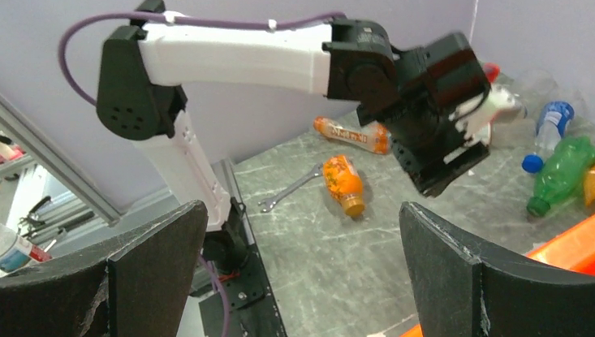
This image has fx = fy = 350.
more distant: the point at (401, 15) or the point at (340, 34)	The point at (401, 15)
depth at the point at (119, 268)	87 mm
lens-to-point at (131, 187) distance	839 mm
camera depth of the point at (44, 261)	743 mm
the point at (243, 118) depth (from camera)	828 mm
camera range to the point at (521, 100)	694 mm
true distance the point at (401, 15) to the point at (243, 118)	443 mm
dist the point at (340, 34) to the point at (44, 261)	759 mm
